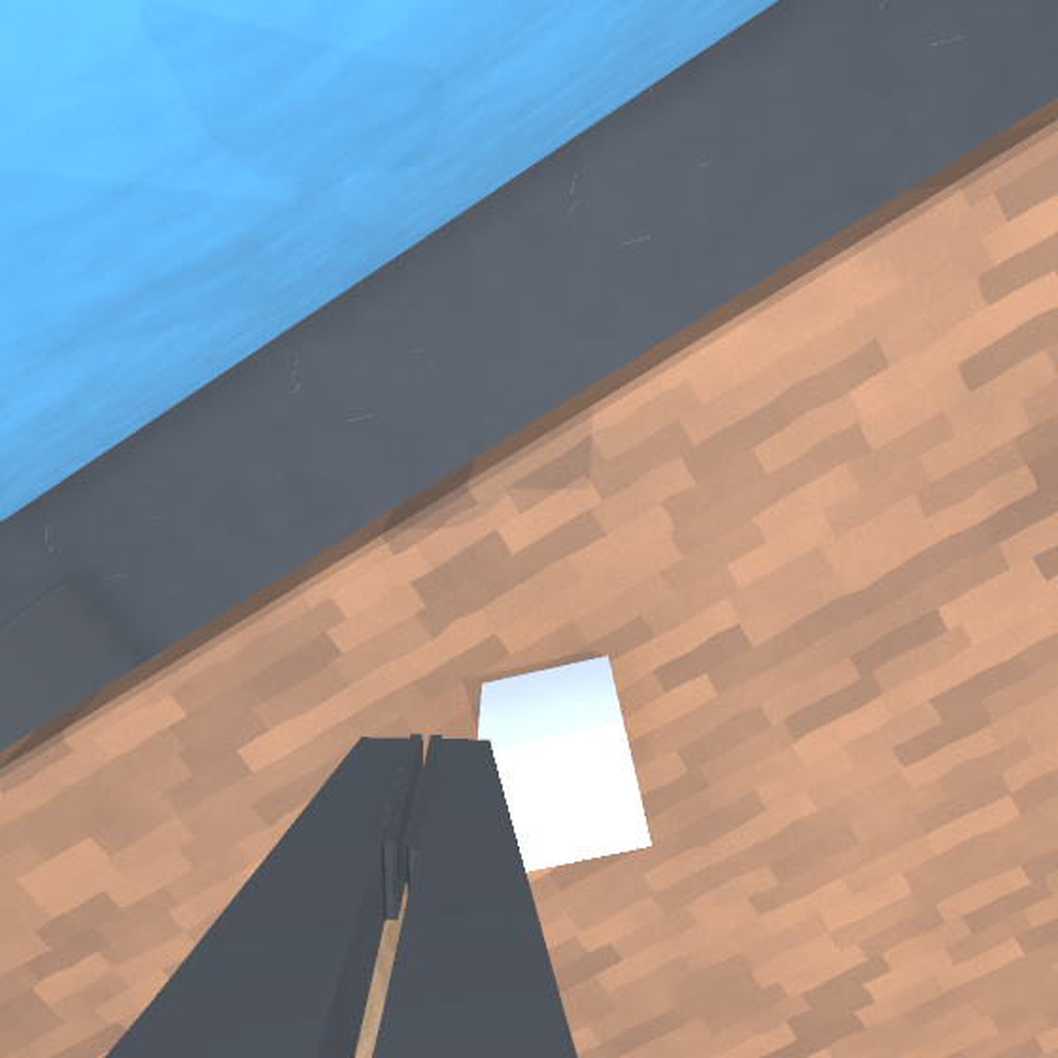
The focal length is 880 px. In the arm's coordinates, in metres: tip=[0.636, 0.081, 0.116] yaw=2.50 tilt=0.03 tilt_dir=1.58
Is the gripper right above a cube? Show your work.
Cube: pixel (563, 764)
Spot straight below the gripper: (473, 505)
Gap right in the picture ≈ 0.023 m
Gap up in the picture ≈ -0.054 m
Picture right, in the arm's axes = (cos(yaw), sin(yaw)) = (cos(2.50), sin(2.50)) = (-0.801, 0.598)
Picture up, in the arm's axes = (-sin(yaw), cos(yaw)) = (-0.598, -0.801)
Move = gap right × picture right + gap up × picture up = 0.023 × (-0.801, 0.598) + (-0.054) × (-0.598, -0.801) = (0.014, 0.057) m
Target = tip + move = (0.636, 0.081) + (0.014, 0.057) = (0.650, 0.138) m
Length of the move = √(0.014² + 0.057²) = 0.059 m
Lined up (within 0.02 m)? 0.059 ≥ 0.02, so no
